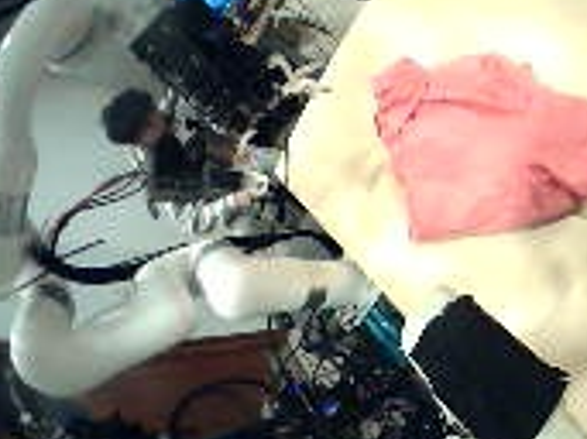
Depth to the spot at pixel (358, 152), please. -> 53.9 cm
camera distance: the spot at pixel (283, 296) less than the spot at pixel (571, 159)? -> no
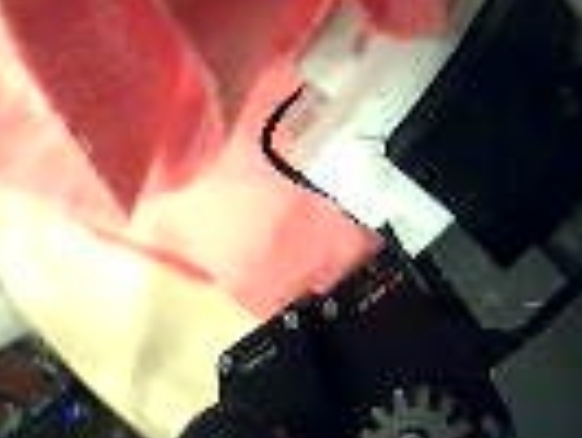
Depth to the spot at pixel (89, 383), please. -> 38.0 cm
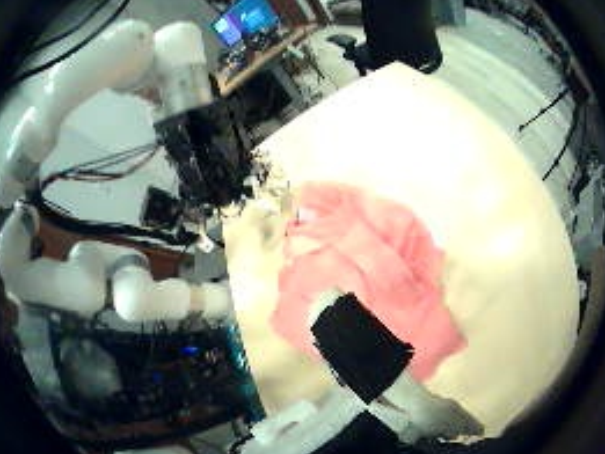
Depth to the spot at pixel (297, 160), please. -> 44.7 cm
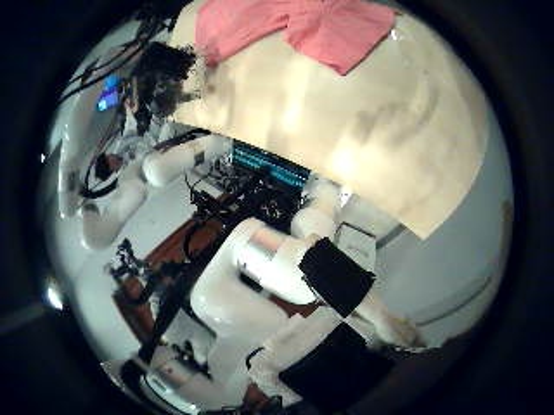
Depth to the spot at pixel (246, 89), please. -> 27.9 cm
